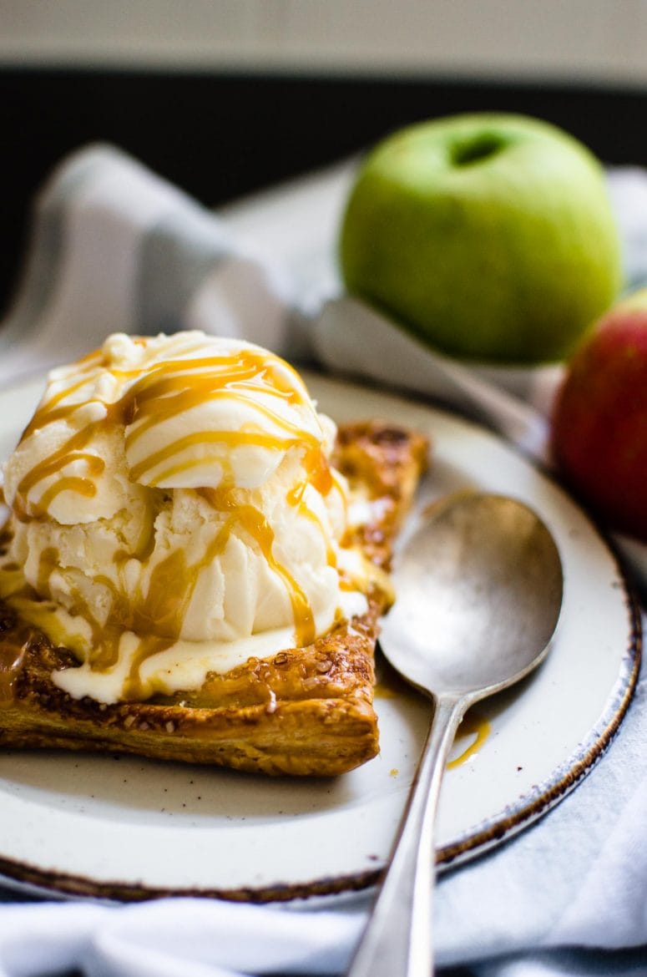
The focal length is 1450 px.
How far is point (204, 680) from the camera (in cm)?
29.4
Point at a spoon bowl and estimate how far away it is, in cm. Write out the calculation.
Position in the image: (474, 596)
Edge pixels: (435, 694), (511, 498)
Size in the image = sqrt((511 - 435)^2 + (694 - 498)^2) = 210 px
True size ≈ 4.8 cm
Depth = focal length * true size / size in the image = 1450 * 4.8 / 210 = 33.1 cm
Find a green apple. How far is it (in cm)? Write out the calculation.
Position in the image: (484, 236)
Edge pixels: (349, 197), (619, 275)
Size in the image = sqrt((619 - 349)^2 + (275 - 197)^2) = 281 px
True size ≈ 8.1 cm
Depth = focal length * true size / size in the image = 1450 * 8.1 / 281 = 41.8 cm
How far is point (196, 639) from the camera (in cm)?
30.0
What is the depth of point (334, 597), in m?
0.310
